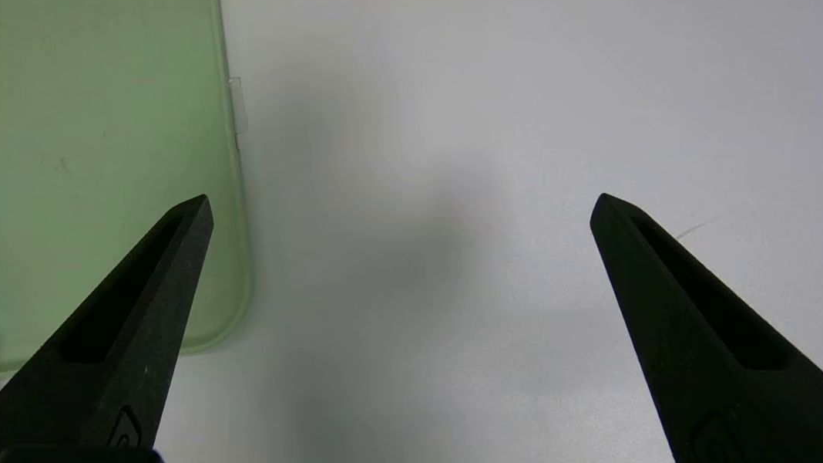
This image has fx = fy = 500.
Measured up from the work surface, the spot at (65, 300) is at 0.0 inches.
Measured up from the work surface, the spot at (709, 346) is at 6.4 inches.
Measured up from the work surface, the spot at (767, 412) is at 6.8 inches.
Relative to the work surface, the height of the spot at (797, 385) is 6.6 inches.
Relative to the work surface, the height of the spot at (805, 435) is 6.9 inches.
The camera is 9.6 inches above the work surface.
